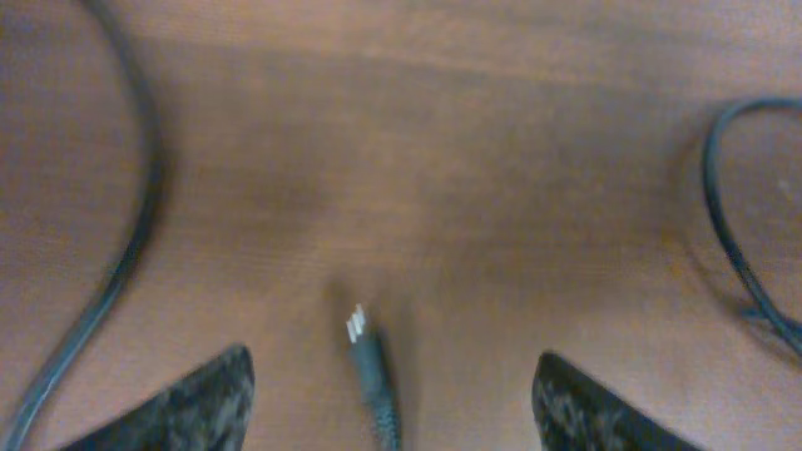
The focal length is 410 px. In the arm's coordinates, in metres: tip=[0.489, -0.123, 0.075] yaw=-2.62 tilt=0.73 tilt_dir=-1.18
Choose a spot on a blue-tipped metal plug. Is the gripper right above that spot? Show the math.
Blue-tipped metal plug: at (377, 390)
Where the gripper would land: (375, 355)
Error right in the picture ≈ 0.001 m
Error up in the picture ≈ -0.014 m
Picture right, in the arm's axes = (cos(yaw), sin(yaw)) = (cos(-2.62), sin(-2.62)) = (-0.867, -0.498)
Picture up, in the arm's axes = (-sin(yaw), cos(yaw)) = (0.498, -0.867)
Move = error right · picture right + error up · picture up = 0.001 · (-0.867, -0.498) + (-0.014) · (0.498, -0.867) = (-0.008, 0.012) m
Target = tip + move = (0.489, -0.123) + (-0.008, 0.012) = (0.481, -0.111) m
Distance to move = √((-0.008)² + 0.012²) = 0.014 m
Lined up (within 0.02 m)? 0.014 < 0.02, so yes
